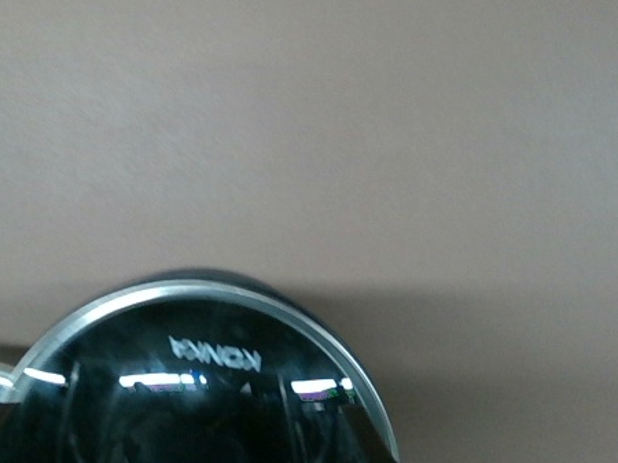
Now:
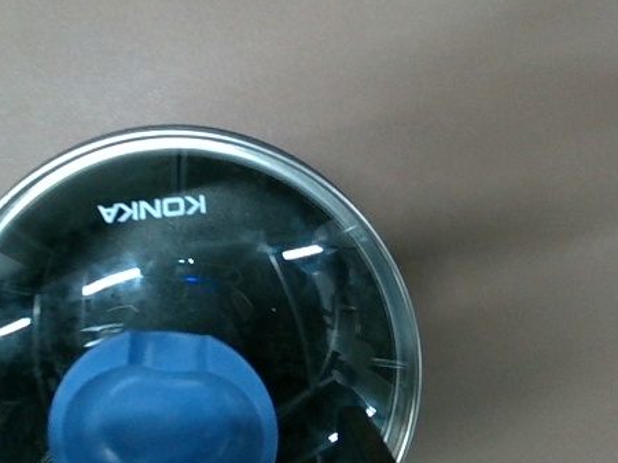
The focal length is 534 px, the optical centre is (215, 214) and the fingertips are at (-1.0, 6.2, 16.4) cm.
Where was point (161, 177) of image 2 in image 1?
[229, 329]
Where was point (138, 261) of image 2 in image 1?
[184, 382]
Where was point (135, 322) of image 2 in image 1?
[167, 426]
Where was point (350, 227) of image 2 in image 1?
[363, 395]
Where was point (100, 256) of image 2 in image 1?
[156, 370]
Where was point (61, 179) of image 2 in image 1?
[145, 300]
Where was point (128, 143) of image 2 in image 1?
[209, 290]
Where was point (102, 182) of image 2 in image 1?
[179, 317]
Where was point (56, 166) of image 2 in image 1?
[143, 288]
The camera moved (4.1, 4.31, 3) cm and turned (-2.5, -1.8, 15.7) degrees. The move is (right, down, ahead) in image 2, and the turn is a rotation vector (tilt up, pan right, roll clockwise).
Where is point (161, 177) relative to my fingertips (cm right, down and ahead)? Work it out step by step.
Match in image 1: (229, 329)
Lens distortion: small
Without the rotation = (229, 329) rotated by (2.5, 1.8, -15.7) degrees = (273, 295)
Shift in y = 295 - 177 = 118 px
Pixels from centre = 295 - 214 = 81 px
Depth = (focal length * move down - pixels from centre * move ahead) / shift = (534 * 4.31 - 81 * 3) / 118 = (2301.54 - 243) / 118 = 2058.54 / 118 = 17.4 cm
Right of the camera = (x - centre x) * depth / focal length = (161 - 215) * 17.4 / 534 = -1.8 cm
Down from the camera = (y - centre y) * depth / focal length = (177 - 214) * 17.4 / 534 = -1.2 cm
From the fingertips = (right, down, depth) - fingertips = (-1.8, -1.2, 17.4) - (-1.0, 6.2, 16.4) = (-0.8, -7.4, 1.0) cm
Between the fingers? no
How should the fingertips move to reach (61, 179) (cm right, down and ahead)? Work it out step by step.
Match in image 1: (145, 300)
Lens distortion: small
Without the rotation = (145, 300) rotated by (2.5, 1.8, -15.7) degrees = (185, 290)
Shift in x = 185 - 61 = 124 px
Pixels from centre = 185 - 215 = -30 px
Depth = (focal length * move right - pixels from centre * move ahead) / shift = (534 * 4.1 - (-30) * 3) / 124 = (2189.4 - (-90)) / 124 = 2279.4 / 124 = 18.4 cm
Right of the camera = (x - centre x) * depth / focal length = (61 - 215) * 18.4 / 534 = -5.3 cm
Down from the camera = (y - centre y) * depth / focal length = (179 - 214) * 18.4 / 534 = -1.2 cm
From the fingertips = (right, down, depth) - fingertips = (-5.3, -1.2, 18.4) - (-1.0, 6.2, 16.4) = (-4.3, -7.4, 2.0) cm
Between the fingers? no
